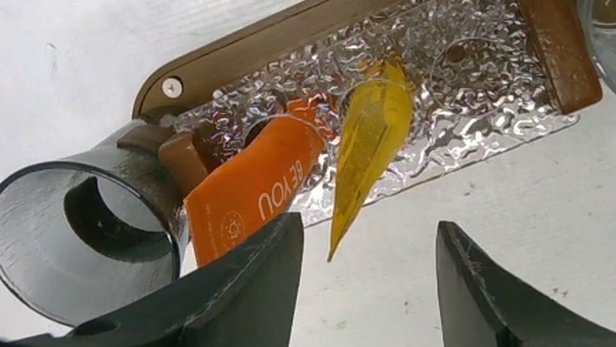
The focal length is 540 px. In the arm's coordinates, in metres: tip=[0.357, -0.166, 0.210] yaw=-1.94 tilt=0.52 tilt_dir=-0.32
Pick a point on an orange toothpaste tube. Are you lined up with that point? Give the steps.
Orange toothpaste tube: at (252, 189)
Where the gripper would land: (371, 199)
Error right in the picture ≈ -0.044 m
Error up in the picture ≈ -0.008 m
Picture right, in the arm's axes = (cos(yaw), sin(yaw)) = (cos(-1.94), sin(-1.94)) = (-0.361, -0.933)
Picture up, in the arm's axes = (-sin(yaw), cos(yaw)) = (0.933, -0.361)
Move = error right × picture right + error up × picture up = -0.044 × (-0.361, -0.933) + (-0.008) × (0.933, -0.361) = (0.008, 0.044) m
Target = tip + move = (0.357, -0.166) + (0.008, 0.044) = (0.365, -0.122) m
Distance to move = √(0.008² + 0.044²) = 0.045 m
Lined up (within 0.02 m)? 0.045 ≥ 0.02, so no
